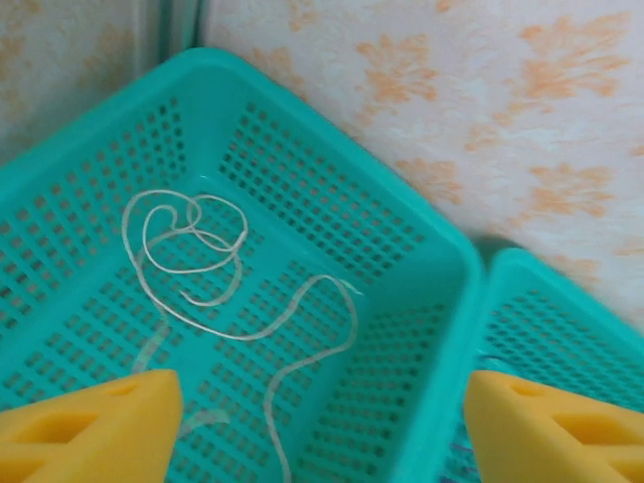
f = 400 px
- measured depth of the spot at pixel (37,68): 19.6 centimeters
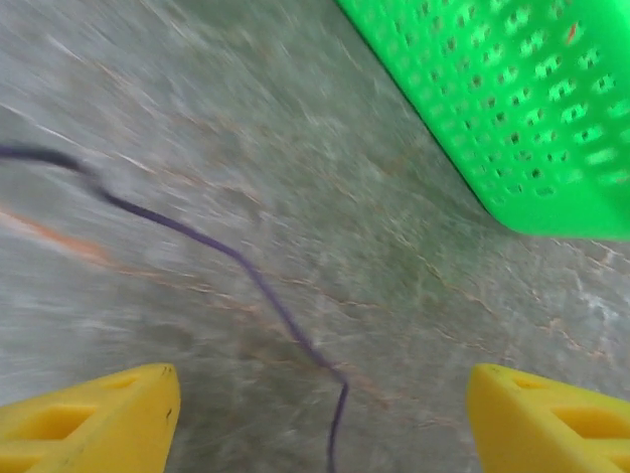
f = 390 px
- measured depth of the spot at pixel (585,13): 7.9 centimeters
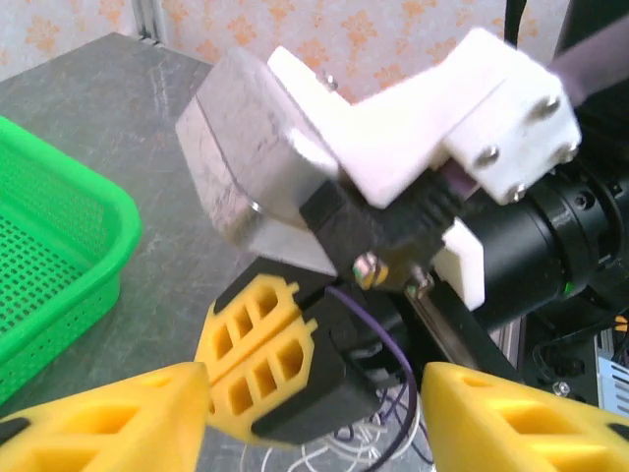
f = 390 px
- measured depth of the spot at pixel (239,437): 12.1 centimeters
